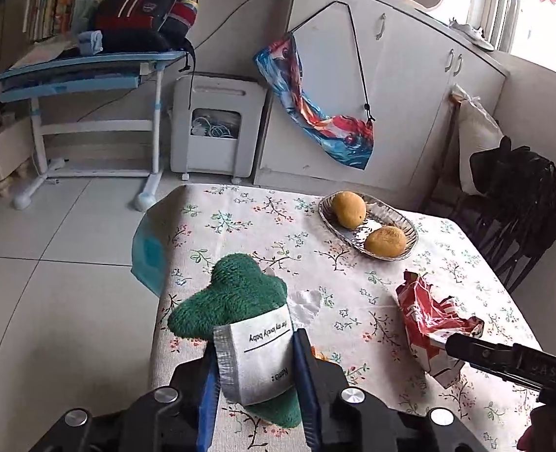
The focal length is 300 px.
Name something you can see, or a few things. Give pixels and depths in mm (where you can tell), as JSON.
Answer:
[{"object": "fruit dish", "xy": [370, 230]}, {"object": "green plush", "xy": [230, 294], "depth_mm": 103}]

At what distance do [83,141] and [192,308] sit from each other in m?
1.556

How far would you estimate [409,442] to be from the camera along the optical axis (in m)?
0.057

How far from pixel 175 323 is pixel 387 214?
423 millimetres

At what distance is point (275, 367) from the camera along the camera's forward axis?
0.309 feet

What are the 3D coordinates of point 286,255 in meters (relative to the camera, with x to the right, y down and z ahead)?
(0.010, 0.033, 0.339)

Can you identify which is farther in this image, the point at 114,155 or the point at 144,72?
the point at 114,155

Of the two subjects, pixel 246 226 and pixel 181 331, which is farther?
pixel 246 226

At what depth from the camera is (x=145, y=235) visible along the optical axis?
1.647 feet

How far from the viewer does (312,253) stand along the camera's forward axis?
1.153 ft

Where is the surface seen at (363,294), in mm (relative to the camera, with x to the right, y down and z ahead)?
(95, 72, 316)

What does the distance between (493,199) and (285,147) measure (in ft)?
3.044

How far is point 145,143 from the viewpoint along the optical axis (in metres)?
1.312

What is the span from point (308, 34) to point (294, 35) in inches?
2.06

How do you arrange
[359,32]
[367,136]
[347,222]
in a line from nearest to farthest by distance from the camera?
1. [347,222]
2. [359,32]
3. [367,136]

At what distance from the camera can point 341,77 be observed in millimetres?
1116

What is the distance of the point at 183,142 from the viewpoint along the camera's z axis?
1176mm

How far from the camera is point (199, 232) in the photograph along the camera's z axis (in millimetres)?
332
